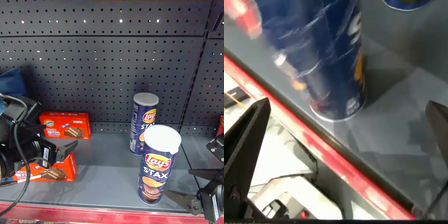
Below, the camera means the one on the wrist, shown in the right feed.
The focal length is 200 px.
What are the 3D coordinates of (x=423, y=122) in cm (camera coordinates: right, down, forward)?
(9.5, 1.1, 22.3)

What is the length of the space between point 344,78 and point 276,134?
1.164m

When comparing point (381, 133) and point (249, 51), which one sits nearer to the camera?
point (381, 133)

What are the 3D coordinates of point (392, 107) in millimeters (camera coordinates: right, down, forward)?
(63, -6, 233)

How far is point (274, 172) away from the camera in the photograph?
1200 mm

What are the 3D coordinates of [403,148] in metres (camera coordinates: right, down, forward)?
(0.071, 0.039, 0.217)

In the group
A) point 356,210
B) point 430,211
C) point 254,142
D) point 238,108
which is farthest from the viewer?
point 238,108

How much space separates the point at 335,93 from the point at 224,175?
0.118 metres

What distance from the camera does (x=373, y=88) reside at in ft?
0.799

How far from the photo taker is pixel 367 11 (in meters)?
0.277

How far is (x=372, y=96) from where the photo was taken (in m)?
0.240

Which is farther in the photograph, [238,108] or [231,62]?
[238,108]

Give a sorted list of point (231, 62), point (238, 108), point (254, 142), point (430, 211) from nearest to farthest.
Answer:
point (254, 142)
point (430, 211)
point (231, 62)
point (238, 108)

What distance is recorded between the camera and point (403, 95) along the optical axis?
235 mm

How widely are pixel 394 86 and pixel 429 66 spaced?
4.8 cm

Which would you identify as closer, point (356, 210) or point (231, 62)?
point (231, 62)

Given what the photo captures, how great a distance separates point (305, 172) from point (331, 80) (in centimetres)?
107.4

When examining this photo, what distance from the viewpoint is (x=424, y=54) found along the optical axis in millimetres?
247

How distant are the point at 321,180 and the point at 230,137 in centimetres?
99.3

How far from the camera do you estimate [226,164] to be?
7.7 centimetres

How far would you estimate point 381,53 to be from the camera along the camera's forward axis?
0.839ft

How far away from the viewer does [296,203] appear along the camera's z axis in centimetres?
92.9

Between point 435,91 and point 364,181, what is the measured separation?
0.127 meters
